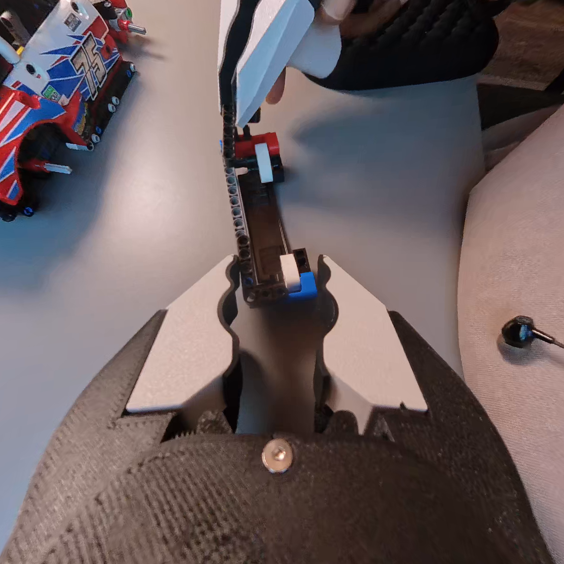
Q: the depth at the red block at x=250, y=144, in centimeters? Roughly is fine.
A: It's 17 cm away.
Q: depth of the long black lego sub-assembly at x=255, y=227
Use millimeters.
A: Approximately 170 mm.
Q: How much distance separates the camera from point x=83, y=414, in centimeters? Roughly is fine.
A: Depth: 6 cm.
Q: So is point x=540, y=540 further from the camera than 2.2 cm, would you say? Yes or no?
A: yes
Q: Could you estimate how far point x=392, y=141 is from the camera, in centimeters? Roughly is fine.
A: Roughly 21 cm from the viewpoint.
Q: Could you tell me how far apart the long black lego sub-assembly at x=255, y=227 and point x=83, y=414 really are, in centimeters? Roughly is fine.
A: Close to 13 cm.
